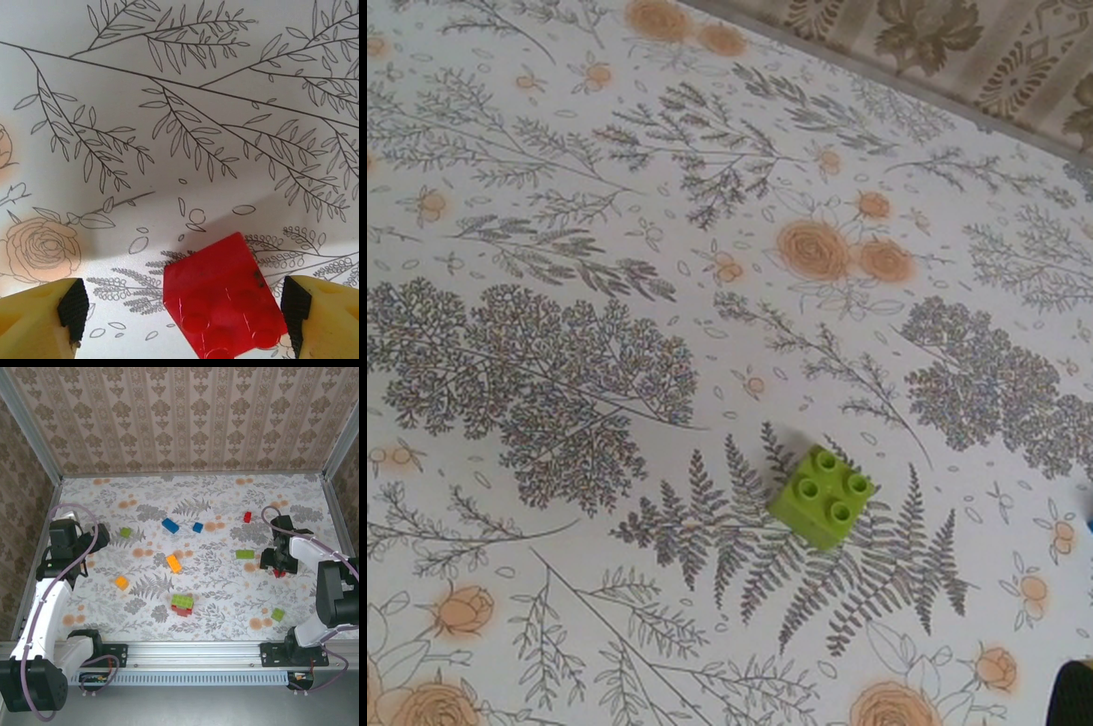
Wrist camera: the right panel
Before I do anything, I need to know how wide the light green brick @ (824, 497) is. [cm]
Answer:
Approximately 3.3 centimeters
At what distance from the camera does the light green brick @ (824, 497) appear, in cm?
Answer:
Approximately 30.3 centimeters
